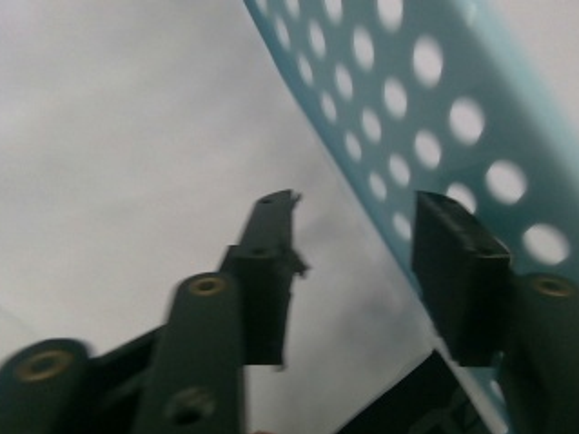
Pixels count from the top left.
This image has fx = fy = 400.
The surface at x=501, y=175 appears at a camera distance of 8 cm.
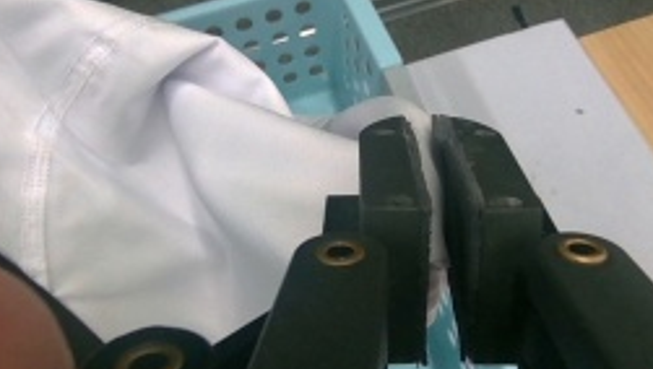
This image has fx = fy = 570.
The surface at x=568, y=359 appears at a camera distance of 6 cm.
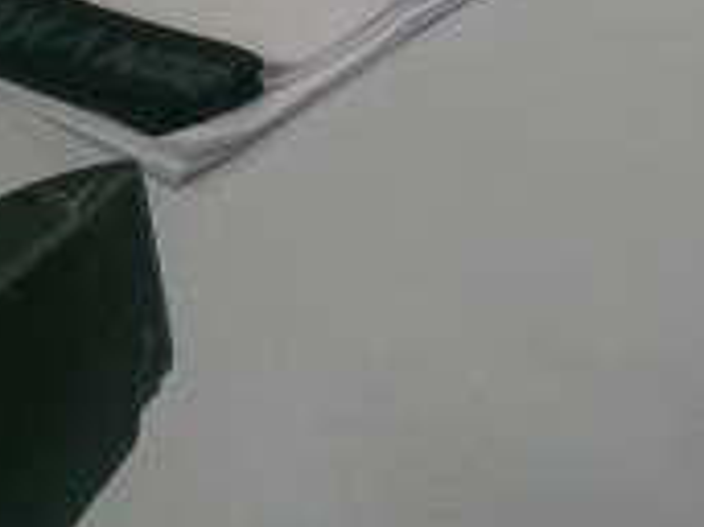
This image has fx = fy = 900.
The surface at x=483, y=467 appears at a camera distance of 18 cm.
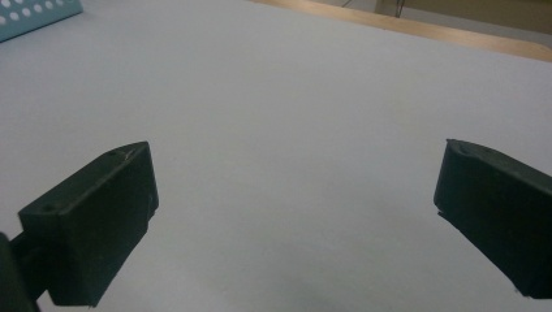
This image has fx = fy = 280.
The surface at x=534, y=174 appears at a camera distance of 7 cm.
